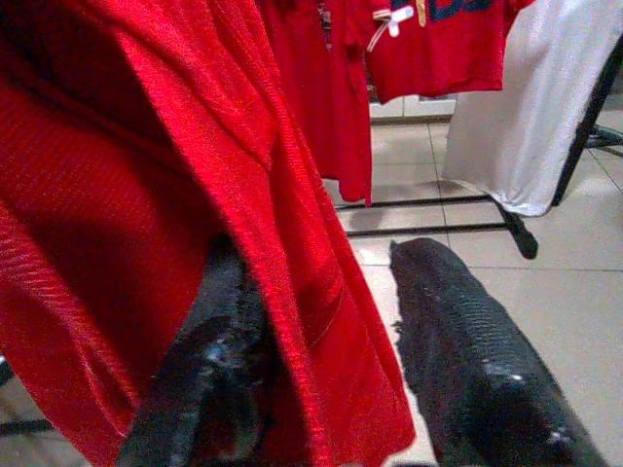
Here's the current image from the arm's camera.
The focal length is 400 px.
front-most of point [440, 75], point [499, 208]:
point [440, 75]
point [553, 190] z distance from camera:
96.8 cm
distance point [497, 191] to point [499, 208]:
5.0 cm
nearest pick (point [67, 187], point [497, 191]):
point [67, 187]
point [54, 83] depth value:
7.2 cm
